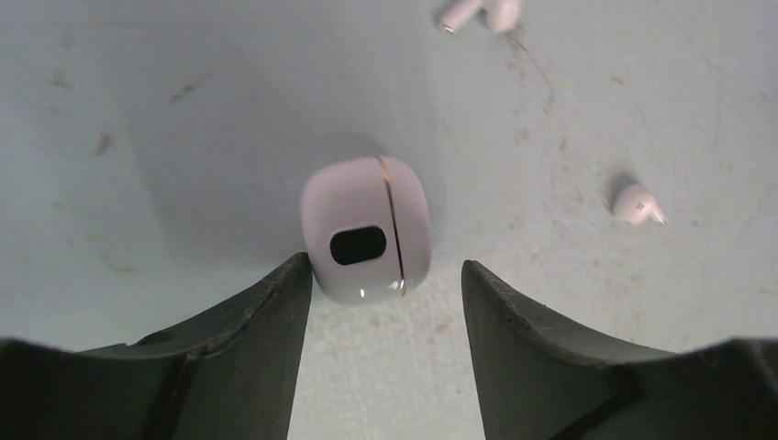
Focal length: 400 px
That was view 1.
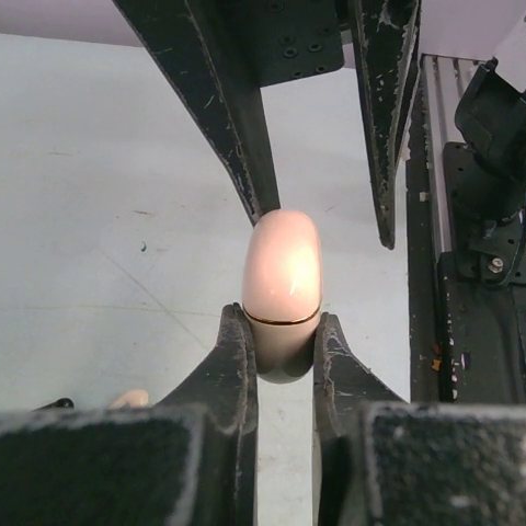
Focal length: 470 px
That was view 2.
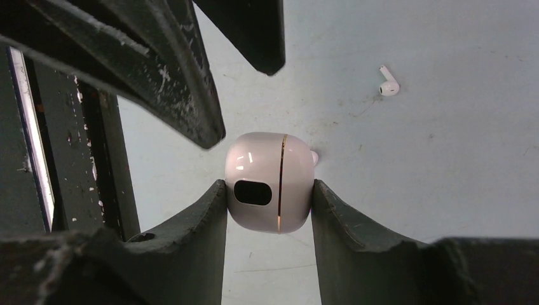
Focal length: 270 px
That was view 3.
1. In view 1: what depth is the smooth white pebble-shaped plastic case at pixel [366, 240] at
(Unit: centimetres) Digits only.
13.2
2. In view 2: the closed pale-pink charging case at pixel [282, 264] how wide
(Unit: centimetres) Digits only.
2.2
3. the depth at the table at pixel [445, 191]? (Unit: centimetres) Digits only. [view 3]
29.5
